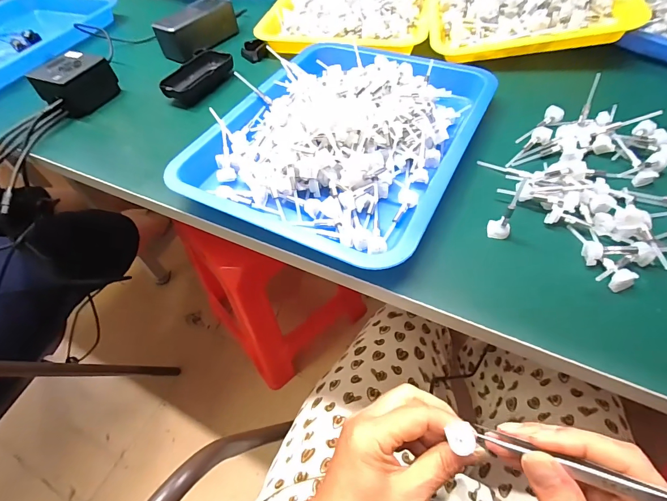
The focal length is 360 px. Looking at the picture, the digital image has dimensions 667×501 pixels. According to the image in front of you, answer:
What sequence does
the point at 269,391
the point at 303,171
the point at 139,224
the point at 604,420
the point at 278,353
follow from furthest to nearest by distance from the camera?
the point at 139,224 → the point at 269,391 → the point at 278,353 → the point at 604,420 → the point at 303,171

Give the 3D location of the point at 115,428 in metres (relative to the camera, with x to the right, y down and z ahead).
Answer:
(-0.589, 0.479, 0.967)

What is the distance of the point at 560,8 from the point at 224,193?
20.07 inches

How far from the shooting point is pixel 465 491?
1.262 ft

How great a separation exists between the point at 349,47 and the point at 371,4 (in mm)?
125

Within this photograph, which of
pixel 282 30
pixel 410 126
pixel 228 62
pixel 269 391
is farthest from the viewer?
pixel 269 391

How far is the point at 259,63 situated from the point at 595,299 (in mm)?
532

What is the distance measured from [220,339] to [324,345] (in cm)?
34.0

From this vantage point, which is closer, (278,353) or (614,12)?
(614,12)

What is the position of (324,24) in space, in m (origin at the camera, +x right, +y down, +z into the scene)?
(-0.014, -0.347, 0.549)

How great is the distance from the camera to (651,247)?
0.284 metres

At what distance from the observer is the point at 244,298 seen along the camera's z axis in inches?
27.31

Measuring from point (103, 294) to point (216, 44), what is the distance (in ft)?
2.920

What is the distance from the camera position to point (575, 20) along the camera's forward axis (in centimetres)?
46.5

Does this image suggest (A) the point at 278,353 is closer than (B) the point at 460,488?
No

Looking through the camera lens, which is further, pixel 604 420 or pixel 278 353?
pixel 278 353

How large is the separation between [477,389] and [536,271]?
403 millimetres

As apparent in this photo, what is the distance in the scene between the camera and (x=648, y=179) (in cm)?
34.6

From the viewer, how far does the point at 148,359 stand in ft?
3.360

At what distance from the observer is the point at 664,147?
361 millimetres

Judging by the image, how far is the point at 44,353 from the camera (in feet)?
2.255

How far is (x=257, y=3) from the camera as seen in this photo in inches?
26.21

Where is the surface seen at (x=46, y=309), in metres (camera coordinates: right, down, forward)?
(-0.546, 0.111, 0.681)
